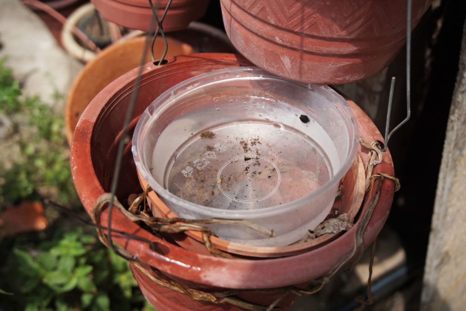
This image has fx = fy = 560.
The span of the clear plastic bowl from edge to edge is 16.4 cm.
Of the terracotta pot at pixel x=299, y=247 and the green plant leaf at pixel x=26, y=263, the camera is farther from the green plant leaf.
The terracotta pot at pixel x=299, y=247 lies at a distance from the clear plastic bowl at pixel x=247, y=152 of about 11.1 cm.
